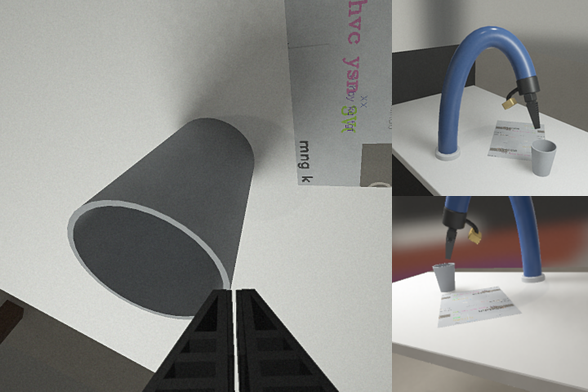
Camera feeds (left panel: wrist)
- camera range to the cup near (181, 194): 14.4 cm
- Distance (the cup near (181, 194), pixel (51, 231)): 26.9 cm
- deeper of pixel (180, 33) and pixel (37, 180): pixel (37, 180)
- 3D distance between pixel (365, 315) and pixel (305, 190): 14.0 cm
